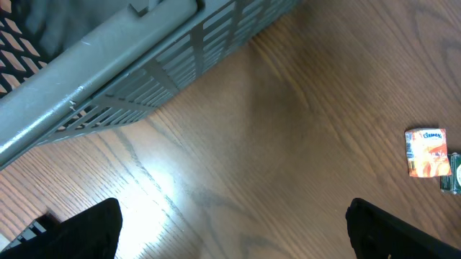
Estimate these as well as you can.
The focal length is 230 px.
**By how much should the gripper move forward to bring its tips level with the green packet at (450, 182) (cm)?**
22.6 cm.

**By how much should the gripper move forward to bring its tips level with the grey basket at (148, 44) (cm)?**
4.9 cm.

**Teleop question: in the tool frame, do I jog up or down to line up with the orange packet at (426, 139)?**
For pointing at the orange packet at (426, 139), the required vertical shift in the gripper frame is down.

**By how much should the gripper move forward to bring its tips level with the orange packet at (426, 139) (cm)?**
24.2 cm.

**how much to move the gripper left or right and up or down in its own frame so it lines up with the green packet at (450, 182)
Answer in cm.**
To center the green packet at (450, 182) on the tool axis, the gripper moves 34.9 cm to the right and 16.6 cm down.

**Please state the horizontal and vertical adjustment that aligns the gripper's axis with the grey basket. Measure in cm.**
Just 4.0 cm to the left and 6.0 cm up.

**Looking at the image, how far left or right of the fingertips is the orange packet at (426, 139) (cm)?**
29.8 cm to the right, more or less.

